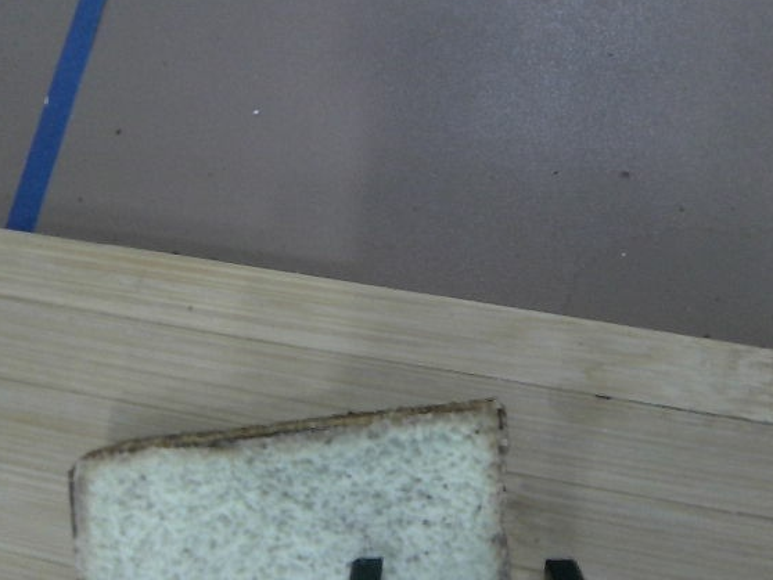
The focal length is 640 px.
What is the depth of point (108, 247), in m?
0.188
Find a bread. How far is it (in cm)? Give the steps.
Location: (288, 500)
Edges: (72, 498), (502, 489)
Size in pixels = √((502 − 72)² + (498 − 489)²) = 430 px
Physical size ≈ 10.6 cm
Depth = focal length × physical size / size in pixels = 640 × 10.6 / 430 = 15.8 cm
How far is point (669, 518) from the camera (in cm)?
16.0
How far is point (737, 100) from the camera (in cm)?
19.5
